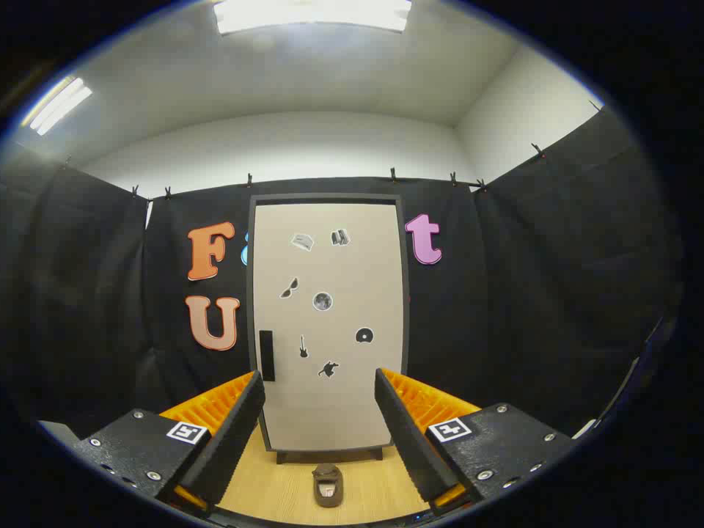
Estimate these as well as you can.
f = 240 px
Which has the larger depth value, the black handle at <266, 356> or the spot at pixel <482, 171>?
The spot at pixel <482, 171>.

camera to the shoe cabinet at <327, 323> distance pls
50.1 centimetres.

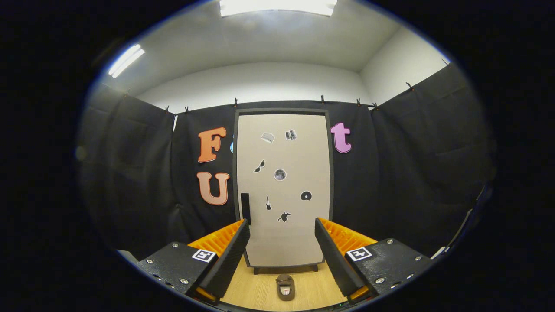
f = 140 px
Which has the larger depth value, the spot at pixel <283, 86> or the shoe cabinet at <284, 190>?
The spot at pixel <283, 86>.

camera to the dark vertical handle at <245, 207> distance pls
45.6 centimetres.

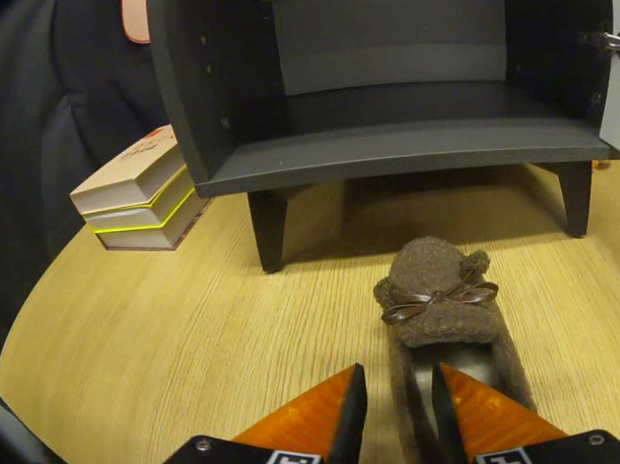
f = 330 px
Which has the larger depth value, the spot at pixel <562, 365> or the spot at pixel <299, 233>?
The spot at pixel <299, 233>.

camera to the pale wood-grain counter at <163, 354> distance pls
26.0 centimetres.

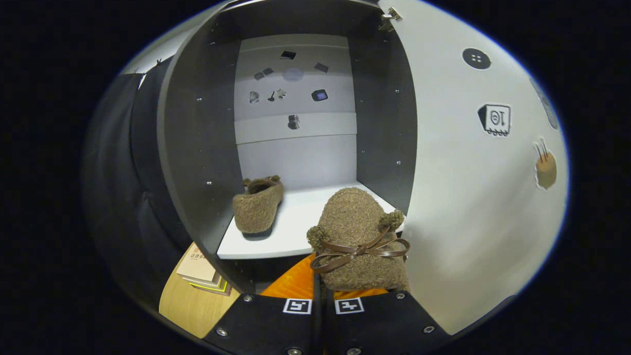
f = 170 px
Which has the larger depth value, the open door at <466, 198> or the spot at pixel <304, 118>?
The spot at pixel <304, 118>.

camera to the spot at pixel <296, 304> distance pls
6.0 centimetres.

